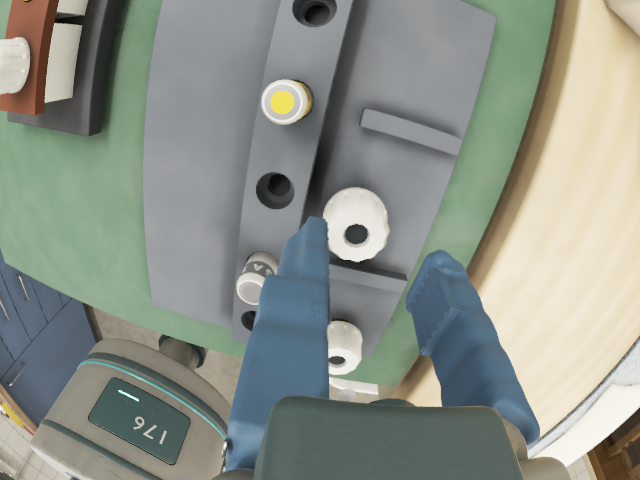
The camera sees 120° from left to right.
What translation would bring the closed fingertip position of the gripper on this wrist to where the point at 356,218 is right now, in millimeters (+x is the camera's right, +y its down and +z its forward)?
(20, -16, 17)

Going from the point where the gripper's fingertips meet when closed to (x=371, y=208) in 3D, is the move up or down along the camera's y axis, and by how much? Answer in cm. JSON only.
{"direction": "up", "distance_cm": 2.2}

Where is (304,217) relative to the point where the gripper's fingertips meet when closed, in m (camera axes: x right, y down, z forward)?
(-0.011, -0.020, 0.059)

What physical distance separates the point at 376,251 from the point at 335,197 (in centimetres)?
4.1

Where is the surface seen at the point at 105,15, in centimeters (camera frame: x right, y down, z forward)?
(-15.3, -16.0, 13.6)

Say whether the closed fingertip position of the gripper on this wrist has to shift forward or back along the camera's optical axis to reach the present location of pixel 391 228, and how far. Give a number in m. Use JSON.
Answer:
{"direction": "forward", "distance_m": 0.058}

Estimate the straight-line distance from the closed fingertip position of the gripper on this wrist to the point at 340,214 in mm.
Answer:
27

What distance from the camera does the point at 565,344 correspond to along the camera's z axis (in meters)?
0.24

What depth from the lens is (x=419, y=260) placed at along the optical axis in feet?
0.76

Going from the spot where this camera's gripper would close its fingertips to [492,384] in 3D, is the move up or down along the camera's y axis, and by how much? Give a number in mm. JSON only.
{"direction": "down", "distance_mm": 40}

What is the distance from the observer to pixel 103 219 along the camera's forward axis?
0.768ft

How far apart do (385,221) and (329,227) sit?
1.26 inches

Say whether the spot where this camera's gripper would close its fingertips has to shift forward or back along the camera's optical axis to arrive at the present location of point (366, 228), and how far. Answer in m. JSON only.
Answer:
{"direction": "forward", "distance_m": 0.022}

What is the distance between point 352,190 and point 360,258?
0.136 ft

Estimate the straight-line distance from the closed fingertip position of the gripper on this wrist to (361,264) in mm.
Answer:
80

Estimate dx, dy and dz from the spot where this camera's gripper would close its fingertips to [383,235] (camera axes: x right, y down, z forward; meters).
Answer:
(0.036, -0.007, 0.020)

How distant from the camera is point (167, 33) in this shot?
6.02 inches

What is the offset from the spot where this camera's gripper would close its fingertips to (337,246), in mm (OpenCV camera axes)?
(9, 0, 26)

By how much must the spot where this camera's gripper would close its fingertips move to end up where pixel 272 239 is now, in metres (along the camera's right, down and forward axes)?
(-0.031, -0.004, 0.045)

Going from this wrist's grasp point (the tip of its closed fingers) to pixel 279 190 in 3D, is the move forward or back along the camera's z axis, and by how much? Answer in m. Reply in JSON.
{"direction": "forward", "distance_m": 0.051}
